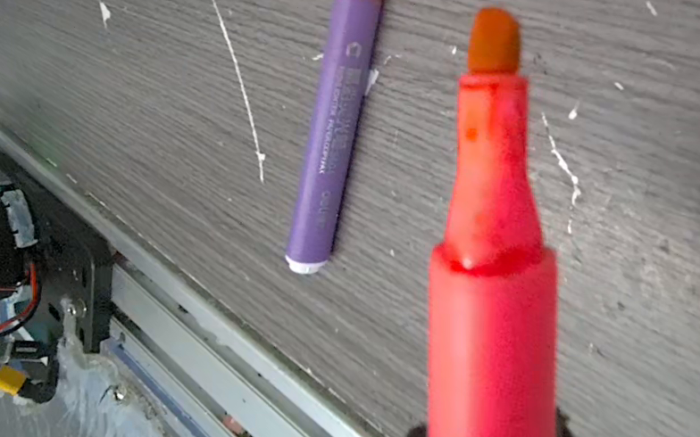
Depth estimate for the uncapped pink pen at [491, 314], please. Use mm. 63 millimetres or so.
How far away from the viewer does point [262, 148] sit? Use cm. The camera is 25.6 centimetres from point [262, 148].
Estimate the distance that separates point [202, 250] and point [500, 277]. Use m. Roughly 0.254 metres in a straight line.
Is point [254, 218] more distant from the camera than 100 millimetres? Yep
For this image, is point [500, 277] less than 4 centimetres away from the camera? Nope
